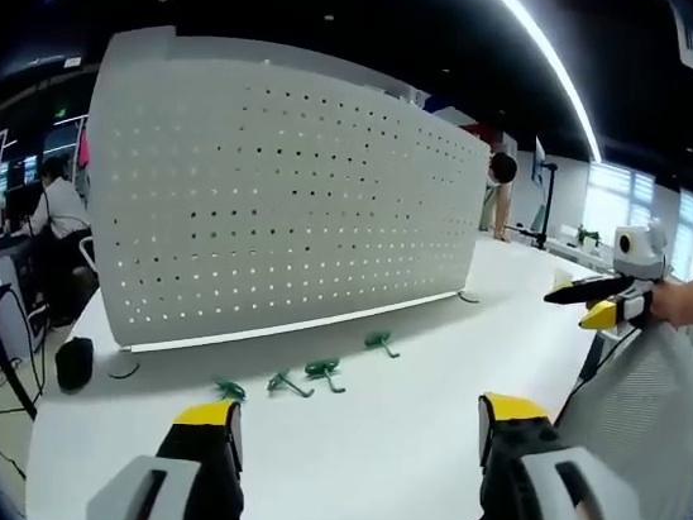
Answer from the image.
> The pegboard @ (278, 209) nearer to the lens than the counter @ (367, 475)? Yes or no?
No.
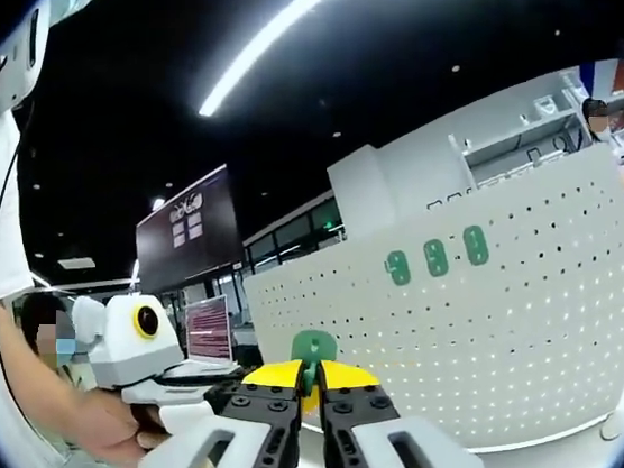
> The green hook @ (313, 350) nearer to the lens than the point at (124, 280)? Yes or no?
Yes.
